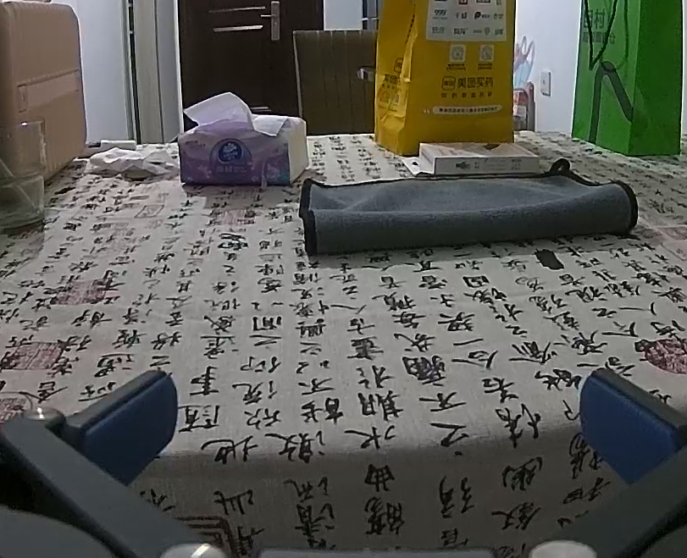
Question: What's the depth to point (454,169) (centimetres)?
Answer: Approximately 72.8 centimeters.

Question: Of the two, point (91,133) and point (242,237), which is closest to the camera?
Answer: Point (242,237).

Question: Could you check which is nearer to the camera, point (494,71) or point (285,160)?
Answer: Point (285,160).

